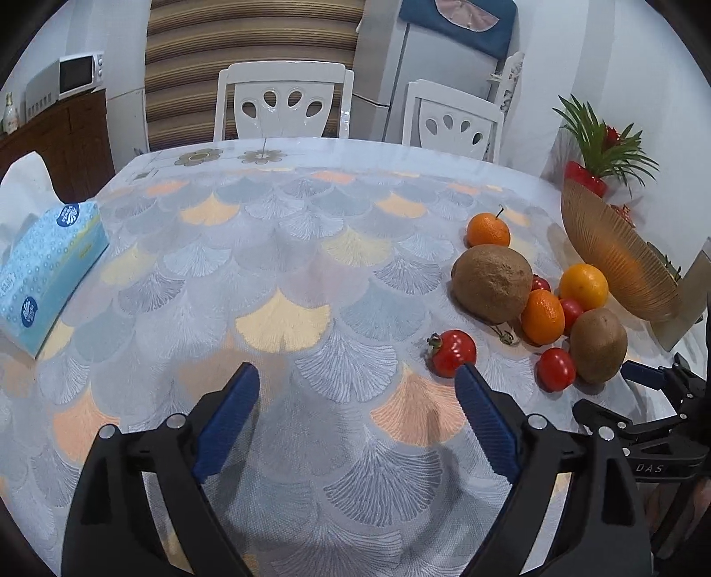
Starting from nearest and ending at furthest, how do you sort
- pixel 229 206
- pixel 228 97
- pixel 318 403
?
pixel 318 403 → pixel 229 206 → pixel 228 97

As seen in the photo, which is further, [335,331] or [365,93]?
[365,93]

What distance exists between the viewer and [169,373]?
11.8 cm

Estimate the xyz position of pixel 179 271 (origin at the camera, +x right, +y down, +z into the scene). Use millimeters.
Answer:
(-127, -15, 168)

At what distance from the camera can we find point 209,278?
170 millimetres

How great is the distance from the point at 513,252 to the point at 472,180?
338mm

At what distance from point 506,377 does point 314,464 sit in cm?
12.7

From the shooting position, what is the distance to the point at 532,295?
169 mm

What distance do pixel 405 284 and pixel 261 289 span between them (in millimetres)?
101

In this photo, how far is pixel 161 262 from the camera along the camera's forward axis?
172 millimetres

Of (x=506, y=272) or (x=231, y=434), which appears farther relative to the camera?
(x=506, y=272)

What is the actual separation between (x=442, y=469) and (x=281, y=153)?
0.45 metres

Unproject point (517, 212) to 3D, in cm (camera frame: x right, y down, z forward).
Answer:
(24.1, -11.9, 34.6)

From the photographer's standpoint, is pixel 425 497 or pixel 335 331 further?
pixel 335 331

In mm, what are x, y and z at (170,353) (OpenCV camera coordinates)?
(-104, 34, 126)

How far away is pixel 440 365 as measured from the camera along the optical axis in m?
0.14

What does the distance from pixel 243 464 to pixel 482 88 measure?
1.41 meters

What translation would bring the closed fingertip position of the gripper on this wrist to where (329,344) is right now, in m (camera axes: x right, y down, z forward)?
(-0.015, -0.006, 0.021)

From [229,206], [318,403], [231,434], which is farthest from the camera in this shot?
[229,206]

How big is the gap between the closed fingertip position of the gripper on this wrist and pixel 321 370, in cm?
2.1

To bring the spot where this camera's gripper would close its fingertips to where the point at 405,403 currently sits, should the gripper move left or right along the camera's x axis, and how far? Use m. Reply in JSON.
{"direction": "right", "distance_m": 0.026}

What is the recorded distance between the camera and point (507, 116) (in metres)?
0.72

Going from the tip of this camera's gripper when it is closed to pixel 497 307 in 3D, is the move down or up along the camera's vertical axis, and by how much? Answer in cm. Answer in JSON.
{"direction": "up", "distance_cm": 2.5}

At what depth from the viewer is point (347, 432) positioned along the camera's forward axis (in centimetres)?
11.9

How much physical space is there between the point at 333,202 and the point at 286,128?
0.52 metres

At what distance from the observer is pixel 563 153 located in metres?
0.61

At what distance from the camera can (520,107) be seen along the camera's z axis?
657 mm
